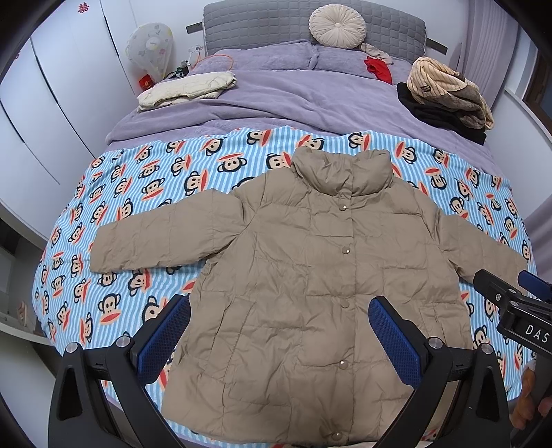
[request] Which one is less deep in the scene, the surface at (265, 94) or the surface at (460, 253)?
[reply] The surface at (460, 253)
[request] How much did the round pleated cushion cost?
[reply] The photo doesn't show what the cushion cost, so I can't tell.
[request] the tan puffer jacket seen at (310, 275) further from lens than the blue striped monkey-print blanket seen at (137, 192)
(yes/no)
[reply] No
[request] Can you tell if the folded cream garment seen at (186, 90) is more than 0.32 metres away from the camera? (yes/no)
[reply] Yes
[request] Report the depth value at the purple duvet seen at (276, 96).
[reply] 0.673 metres
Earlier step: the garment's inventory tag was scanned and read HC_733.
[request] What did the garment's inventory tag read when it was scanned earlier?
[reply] HC_733
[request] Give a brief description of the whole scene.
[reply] A jacket is spread out on a bed over a cloth with a cartoon print. Pillows and a quilted headboard are at the far end, with more fabric items piled near the sides. Black gripper parts reach in from the bottom and right edges.
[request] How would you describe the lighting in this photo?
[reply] Bright and fairly even
